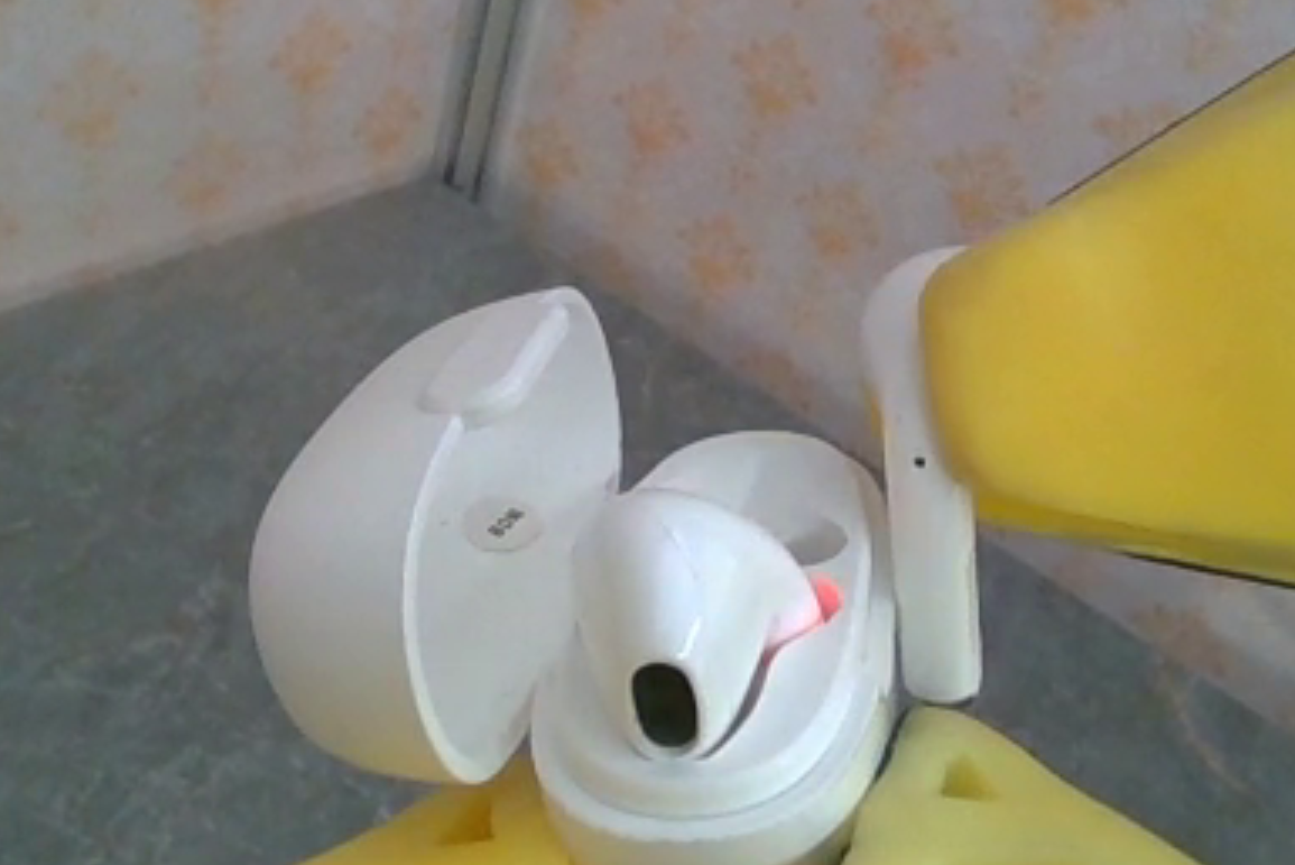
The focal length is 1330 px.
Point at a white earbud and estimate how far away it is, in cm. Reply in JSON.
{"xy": [691, 594], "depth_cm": 7.4}
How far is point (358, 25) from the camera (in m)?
0.792
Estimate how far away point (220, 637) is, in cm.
53.6
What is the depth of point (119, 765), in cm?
47.7
